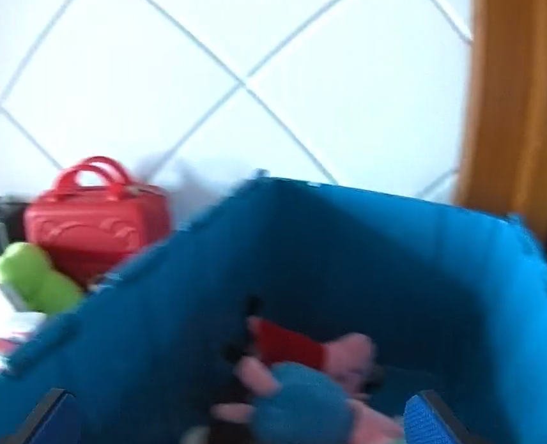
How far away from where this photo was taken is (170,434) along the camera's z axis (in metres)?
0.345

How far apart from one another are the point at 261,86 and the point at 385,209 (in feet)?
1.168

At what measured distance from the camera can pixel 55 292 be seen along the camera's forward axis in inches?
24.31

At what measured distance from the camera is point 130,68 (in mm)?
729

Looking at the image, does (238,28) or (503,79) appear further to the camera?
(238,28)

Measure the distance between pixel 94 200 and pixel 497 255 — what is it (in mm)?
678

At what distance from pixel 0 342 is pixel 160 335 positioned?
34.9 centimetres

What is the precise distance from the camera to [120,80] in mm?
738

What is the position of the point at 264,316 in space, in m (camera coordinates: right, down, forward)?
(-0.013, 0.144, 0.592)

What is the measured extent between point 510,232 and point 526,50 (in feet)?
1.240

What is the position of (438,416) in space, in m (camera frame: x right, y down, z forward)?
(0.044, 0.048, 0.086)

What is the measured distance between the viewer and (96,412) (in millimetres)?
249

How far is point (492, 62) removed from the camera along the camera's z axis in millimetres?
585

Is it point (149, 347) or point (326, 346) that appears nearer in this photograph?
point (149, 347)

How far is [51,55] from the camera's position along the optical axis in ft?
2.336

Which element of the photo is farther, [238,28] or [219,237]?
[238,28]

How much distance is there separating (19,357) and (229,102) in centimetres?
64.8

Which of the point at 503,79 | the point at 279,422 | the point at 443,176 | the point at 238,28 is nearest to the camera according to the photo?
the point at 279,422

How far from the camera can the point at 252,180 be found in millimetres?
541

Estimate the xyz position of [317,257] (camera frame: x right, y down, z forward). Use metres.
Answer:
(0.068, 0.055, 0.608)

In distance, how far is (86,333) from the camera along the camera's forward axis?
244mm

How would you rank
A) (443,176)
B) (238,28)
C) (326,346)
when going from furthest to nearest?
(443,176) → (238,28) → (326,346)

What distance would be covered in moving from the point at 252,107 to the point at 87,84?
0.358 metres
